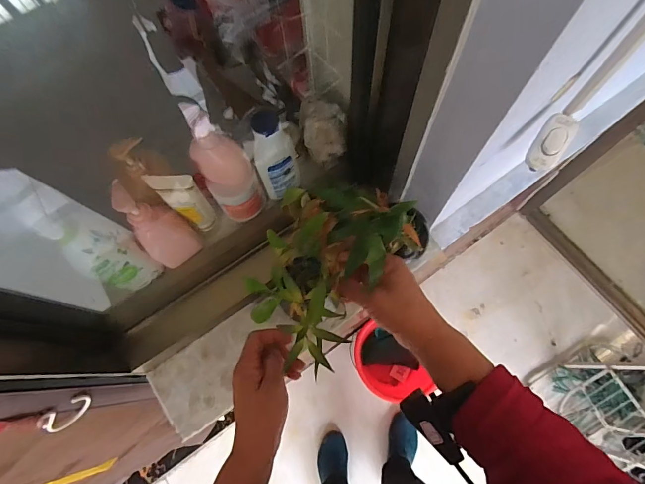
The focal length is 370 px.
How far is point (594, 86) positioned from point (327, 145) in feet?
0.986

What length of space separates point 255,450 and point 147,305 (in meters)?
0.270

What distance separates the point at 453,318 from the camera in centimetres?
129.0

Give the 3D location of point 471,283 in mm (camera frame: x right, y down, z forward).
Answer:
(533, 150, 1324)

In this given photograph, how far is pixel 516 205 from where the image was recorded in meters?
1.360

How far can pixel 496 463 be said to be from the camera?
328 mm

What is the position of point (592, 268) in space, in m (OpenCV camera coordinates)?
(0.968, 0.095, 1.325)

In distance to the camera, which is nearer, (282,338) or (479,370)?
(479,370)

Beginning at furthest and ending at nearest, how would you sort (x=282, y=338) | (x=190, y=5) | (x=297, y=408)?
(x=190, y=5), (x=297, y=408), (x=282, y=338)

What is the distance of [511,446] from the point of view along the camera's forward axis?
31.2cm

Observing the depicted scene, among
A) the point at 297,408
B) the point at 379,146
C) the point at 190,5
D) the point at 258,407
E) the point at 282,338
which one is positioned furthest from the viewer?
the point at 190,5

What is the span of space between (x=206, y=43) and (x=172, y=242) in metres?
1.290

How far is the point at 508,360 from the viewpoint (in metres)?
1.261

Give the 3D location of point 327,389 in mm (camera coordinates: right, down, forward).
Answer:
(18, 504, 1267)

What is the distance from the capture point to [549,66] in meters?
0.353

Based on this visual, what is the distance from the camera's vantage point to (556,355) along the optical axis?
4.122ft

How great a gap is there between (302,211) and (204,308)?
0.234 m

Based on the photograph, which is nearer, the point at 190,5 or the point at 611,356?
the point at 611,356

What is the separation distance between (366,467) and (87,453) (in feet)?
2.849

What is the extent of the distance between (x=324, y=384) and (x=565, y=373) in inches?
31.37

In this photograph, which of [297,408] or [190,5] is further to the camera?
[190,5]

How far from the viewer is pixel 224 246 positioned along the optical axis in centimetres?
56.2

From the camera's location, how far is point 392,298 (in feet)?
1.211
